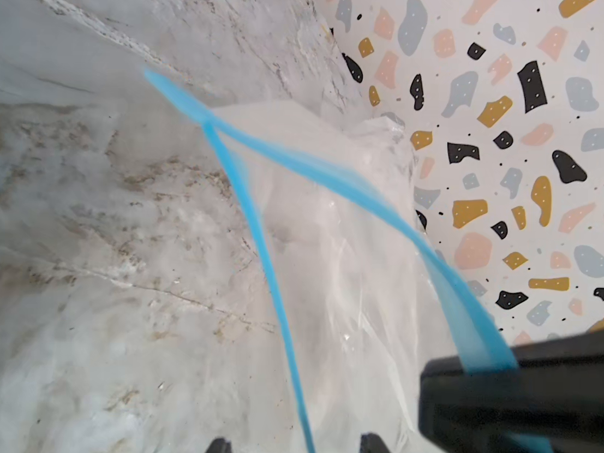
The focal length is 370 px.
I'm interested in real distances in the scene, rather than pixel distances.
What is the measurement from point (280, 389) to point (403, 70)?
447mm

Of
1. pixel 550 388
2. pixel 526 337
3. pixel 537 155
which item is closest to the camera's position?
pixel 550 388

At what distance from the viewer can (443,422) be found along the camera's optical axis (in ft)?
0.28

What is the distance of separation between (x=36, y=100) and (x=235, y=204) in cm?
12.3

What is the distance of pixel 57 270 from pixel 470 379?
172mm

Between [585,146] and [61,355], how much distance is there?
57.7cm

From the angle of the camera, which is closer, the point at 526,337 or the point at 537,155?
the point at 537,155

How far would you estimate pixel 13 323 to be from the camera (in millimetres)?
147

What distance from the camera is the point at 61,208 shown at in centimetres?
17.5

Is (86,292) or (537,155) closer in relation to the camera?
(86,292)

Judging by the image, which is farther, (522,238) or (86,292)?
(522,238)

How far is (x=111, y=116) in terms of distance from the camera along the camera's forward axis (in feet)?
0.69

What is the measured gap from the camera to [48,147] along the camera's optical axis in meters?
0.18

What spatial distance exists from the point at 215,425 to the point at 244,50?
27.7 cm

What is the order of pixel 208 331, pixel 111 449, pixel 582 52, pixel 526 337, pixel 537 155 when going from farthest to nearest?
pixel 526 337 > pixel 537 155 > pixel 582 52 > pixel 208 331 > pixel 111 449

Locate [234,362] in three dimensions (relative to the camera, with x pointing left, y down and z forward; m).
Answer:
(0.041, 0.078, 0.220)

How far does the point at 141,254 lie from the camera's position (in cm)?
19.8

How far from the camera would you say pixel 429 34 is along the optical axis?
500 millimetres

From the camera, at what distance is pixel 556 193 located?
1.654ft

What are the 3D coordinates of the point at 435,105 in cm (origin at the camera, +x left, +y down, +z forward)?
(-18.6, -15.6, 52.8)

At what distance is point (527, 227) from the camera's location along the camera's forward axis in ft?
1.75

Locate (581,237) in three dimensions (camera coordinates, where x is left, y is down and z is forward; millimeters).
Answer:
(-380, 16, 507)

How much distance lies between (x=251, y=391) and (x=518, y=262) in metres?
0.49
